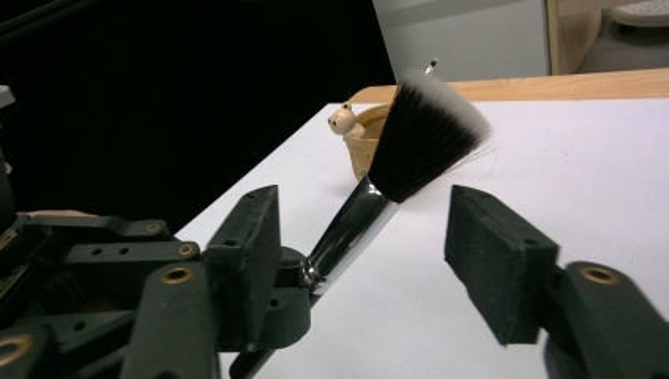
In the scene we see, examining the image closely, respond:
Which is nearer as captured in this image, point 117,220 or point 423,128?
point 423,128

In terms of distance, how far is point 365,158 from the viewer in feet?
1.131

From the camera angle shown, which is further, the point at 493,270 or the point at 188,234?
the point at 188,234

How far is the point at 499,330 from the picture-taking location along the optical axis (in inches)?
3.04

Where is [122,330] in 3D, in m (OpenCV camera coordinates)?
(-0.046, 0.031, 0.074)

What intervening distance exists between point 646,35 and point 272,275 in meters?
2.013

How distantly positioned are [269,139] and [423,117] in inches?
49.39

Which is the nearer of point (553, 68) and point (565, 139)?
point (565, 139)

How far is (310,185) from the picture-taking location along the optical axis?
457 mm

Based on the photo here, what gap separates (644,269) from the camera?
0.703 ft

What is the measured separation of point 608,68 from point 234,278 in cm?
181.0

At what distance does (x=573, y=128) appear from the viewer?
33.5 cm

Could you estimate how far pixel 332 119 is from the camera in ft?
1.117

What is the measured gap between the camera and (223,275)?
7.3cm

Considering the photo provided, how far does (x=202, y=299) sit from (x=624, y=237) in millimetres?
282

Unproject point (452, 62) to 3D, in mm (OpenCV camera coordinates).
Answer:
(519, -555, 1504)

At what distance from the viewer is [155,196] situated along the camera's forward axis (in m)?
1.064

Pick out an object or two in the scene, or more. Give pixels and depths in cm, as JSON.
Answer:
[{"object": "makeup brush", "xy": [395, 179], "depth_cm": 9.3}]
